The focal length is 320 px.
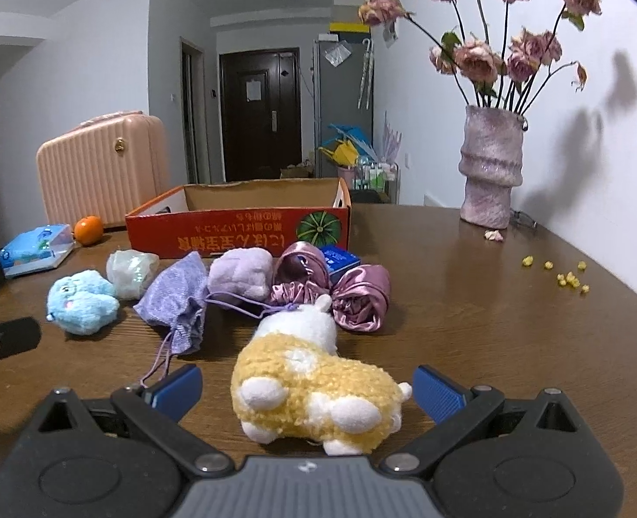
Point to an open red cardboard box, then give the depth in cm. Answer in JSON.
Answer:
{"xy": [238, 234], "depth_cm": 42.1}

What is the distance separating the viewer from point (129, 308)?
0.32 metres

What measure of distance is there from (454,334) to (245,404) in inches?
8.16

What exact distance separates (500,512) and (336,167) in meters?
3.06

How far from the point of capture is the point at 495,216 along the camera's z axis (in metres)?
0.57

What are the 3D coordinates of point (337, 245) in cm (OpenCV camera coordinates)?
(2.5, -1.8, 42.6)

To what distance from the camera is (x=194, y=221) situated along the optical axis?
1.354 feet

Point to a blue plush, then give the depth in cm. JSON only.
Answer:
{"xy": [82, 303], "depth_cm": 26.2}

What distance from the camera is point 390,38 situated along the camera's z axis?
191.1 cm

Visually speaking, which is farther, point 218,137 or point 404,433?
point 218,137

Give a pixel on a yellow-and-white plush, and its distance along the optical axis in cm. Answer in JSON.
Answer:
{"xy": [312, 386], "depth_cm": 16.0}

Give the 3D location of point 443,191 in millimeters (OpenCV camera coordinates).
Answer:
(550, -303, 1338)

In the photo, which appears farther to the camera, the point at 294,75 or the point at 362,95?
the point at 294,75

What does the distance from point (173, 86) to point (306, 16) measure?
2.24 metres

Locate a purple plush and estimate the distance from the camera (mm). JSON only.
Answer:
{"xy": [243, 275], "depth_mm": 272}

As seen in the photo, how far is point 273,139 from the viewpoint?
180.62 inches

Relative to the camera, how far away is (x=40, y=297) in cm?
33.7

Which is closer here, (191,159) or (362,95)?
(362,95)

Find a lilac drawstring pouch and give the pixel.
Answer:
(177,299)

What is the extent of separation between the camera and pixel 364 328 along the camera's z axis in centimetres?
27.6

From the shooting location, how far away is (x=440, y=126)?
131.2cm

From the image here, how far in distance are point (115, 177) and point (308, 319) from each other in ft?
1.80
